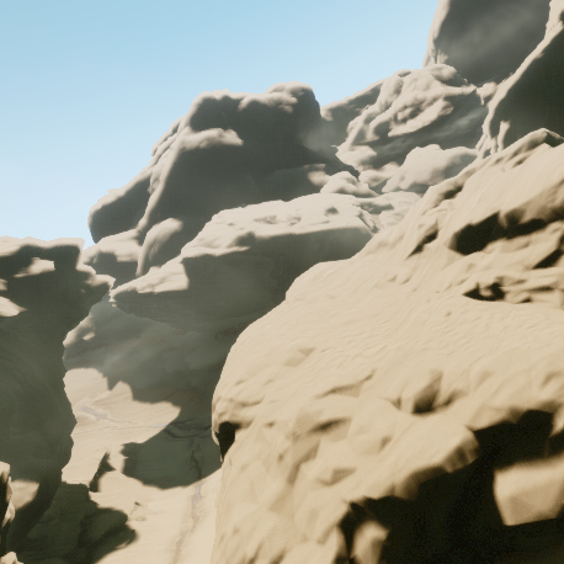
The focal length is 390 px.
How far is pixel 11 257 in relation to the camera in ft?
102

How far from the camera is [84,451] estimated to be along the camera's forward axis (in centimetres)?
3757

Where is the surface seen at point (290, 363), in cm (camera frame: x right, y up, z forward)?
(37, -330, 1607)

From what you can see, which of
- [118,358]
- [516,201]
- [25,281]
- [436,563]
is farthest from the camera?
[118,358]

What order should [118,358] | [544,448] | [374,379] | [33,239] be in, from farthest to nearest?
[118,358], [33,239], [374,379], [544,448]

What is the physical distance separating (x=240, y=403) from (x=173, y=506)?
69.4 feet

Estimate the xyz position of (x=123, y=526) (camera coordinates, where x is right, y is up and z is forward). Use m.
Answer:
(-10.46, -16.25, 27.15)

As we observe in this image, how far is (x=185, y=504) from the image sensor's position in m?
31.0

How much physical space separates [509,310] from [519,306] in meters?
0.53

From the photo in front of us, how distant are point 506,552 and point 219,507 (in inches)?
341

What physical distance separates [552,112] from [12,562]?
50.6m

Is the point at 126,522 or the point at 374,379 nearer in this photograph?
the point at 374,379

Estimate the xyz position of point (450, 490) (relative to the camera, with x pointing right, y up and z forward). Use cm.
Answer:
(418, -514, 965)

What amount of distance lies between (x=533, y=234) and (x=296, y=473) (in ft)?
37.9

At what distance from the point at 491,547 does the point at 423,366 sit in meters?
4.79

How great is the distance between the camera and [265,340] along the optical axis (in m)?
18.1

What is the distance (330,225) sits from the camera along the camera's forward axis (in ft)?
160

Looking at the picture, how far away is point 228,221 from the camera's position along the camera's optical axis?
172 ft

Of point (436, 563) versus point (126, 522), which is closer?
point (436, 563)

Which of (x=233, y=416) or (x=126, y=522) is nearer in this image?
(x=233, y=416)

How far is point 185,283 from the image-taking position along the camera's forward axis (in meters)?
46.7

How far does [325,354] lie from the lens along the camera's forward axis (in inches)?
620

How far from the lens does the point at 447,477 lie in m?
9.65
